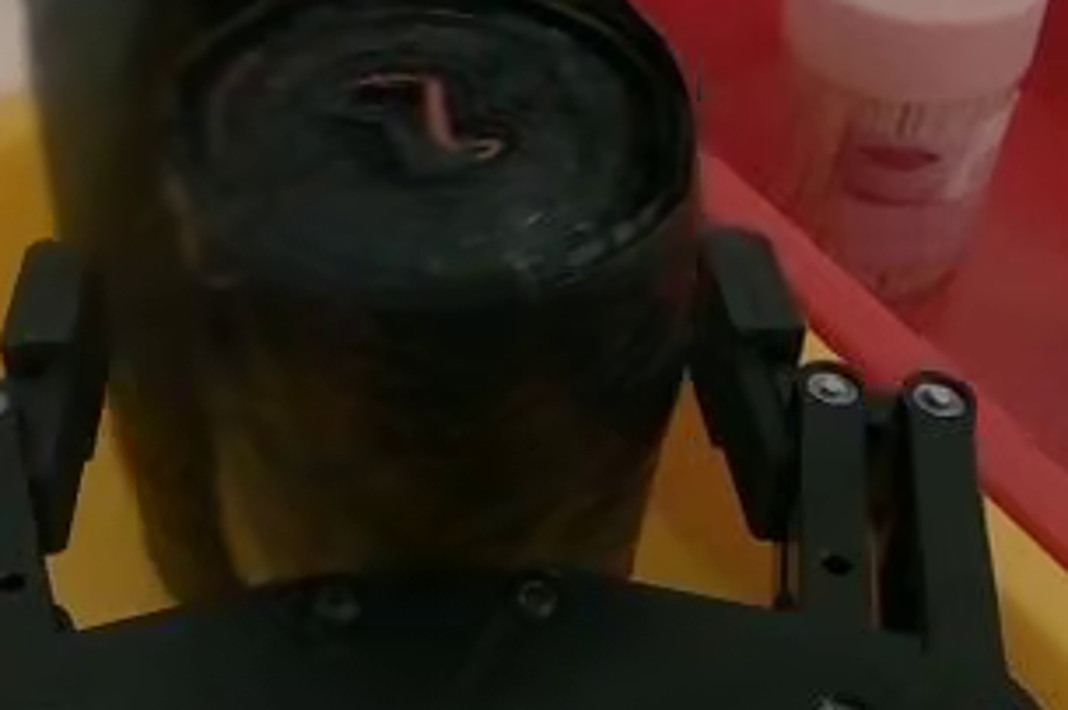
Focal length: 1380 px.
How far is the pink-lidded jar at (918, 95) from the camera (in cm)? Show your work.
True size ≈ 4.6 cm
Endpoints: (794, 66), (1008, 117)
Apparent size = √((1008 - 794)² + (117 - 66)²) = 220 px
Distance = focal length × true size / apparent size = 1380 × 4.6 / 220 = 28.9 cm
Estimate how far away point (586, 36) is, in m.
0.132
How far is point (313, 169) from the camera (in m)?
0.122
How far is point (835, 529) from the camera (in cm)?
13.9
